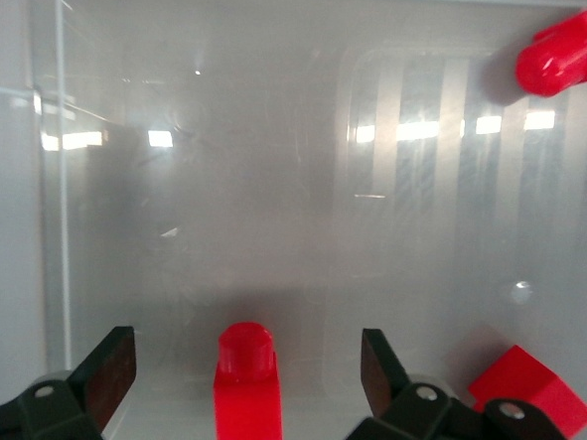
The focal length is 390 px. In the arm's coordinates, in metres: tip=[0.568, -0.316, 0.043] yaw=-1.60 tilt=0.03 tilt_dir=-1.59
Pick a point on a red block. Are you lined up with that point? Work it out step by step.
Red block: at (247, 380)
Where the gripper would land: (249, 328)
Offset right in the image ≈ -0.001 m
Offset up in the image ≈ -0.020 m
Image right, in the arm's axes = (cos(yaw), sin(yaw)) = (cos(-1.60), sin(-1.60)) = (-0.029, -1.000)
Image up, in the arm's axes = (-sin(yaw), cos(yaw)) = (1.000, -0.029)
Move = offset right * image right + offset up * image up = -0.001 * (-0.029, -1.000) + (-0.020) * (1.000, -0.029) = (-0.020, 0.002) m
Target = tip + move = (0.568, -0.316) + (-0.020, 0.002) = (0.548, -0.314) m
Distance to move = sqrt((-0.020)^2 + 0.002^2) = 0.02010 m
Lined up (within 0.02 m)? 0.02010 >= 0.02, so no
